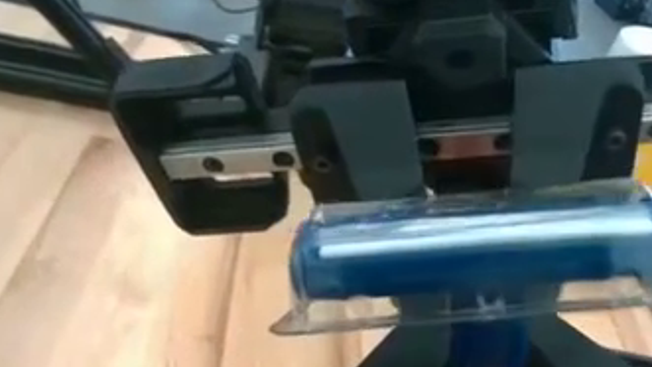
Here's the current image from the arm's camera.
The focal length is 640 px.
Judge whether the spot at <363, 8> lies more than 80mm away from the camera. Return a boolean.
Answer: true
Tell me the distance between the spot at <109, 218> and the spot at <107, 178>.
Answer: about 49mm
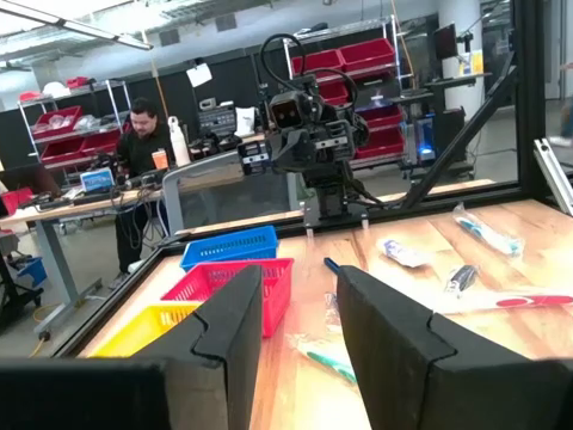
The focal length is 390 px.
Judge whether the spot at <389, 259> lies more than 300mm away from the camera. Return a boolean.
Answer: true
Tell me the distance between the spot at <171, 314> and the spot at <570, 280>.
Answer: about 465mm
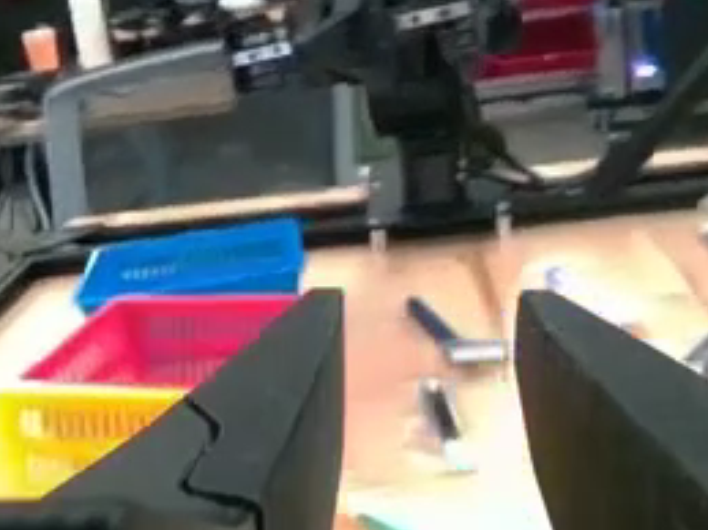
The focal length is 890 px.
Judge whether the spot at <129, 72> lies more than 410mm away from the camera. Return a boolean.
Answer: true
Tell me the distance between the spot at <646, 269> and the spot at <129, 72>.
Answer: about 637mm
